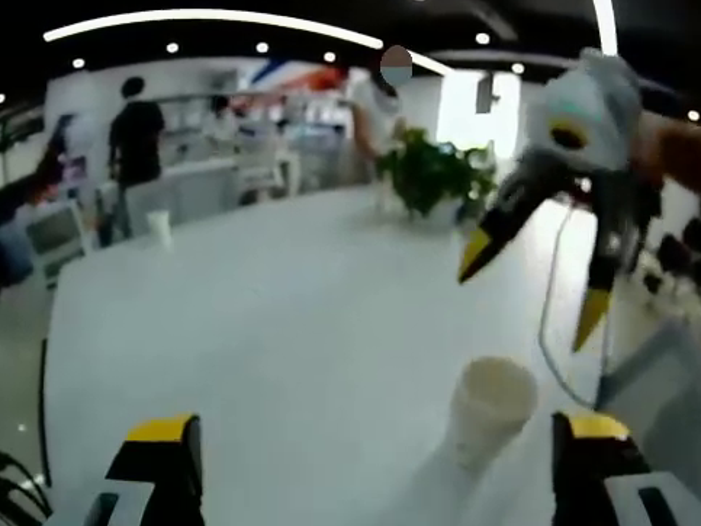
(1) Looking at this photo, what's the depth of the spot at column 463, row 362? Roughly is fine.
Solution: Approx. 16 in
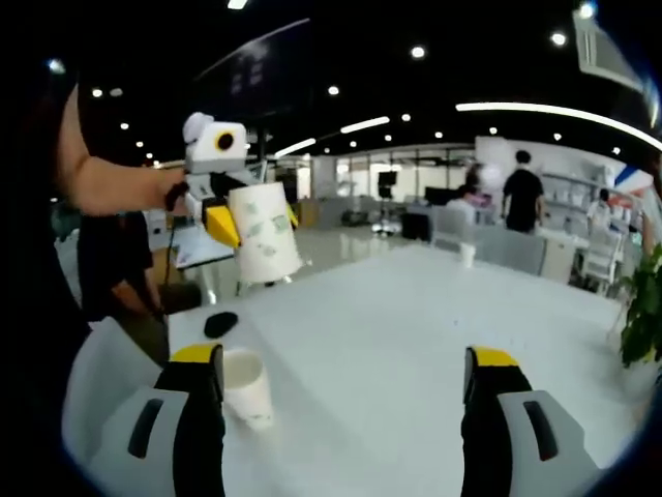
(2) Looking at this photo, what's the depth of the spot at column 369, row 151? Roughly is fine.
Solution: Approx. 221 in
